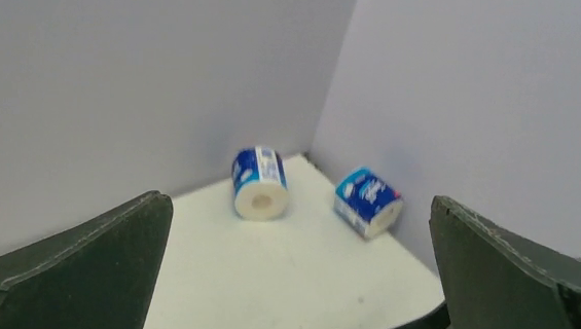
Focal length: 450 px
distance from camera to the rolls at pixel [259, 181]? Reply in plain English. The rolls at pixel [259, 181] sits about 85.3 centimetres away.
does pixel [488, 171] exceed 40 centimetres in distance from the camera Yes
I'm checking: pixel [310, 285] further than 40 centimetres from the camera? Yes
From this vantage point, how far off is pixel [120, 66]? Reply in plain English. Looks like 66.6 centimetres.
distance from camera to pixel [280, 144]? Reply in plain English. The depth is 105.5 centimetres.
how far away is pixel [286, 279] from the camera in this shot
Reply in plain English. The camera is 81.9 centimetres from pixel [286, 279].
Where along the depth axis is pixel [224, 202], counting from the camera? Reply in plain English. It's 93.9 centimetres away.
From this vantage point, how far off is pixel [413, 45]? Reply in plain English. It's about 84.2 centimetres away.
